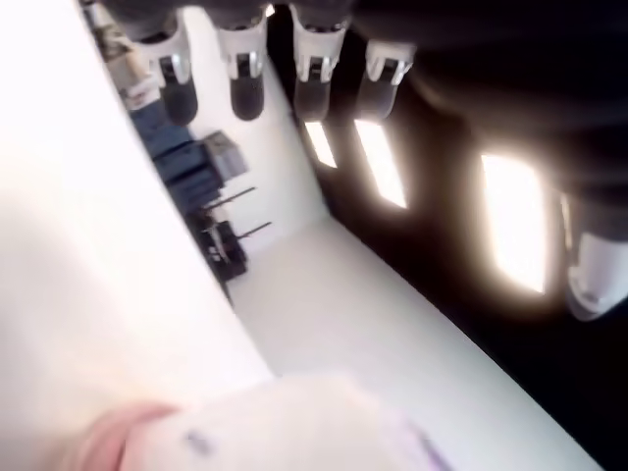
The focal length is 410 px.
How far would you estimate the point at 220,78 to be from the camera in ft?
19.27

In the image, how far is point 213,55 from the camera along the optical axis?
5.69m

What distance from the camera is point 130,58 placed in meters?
4.82
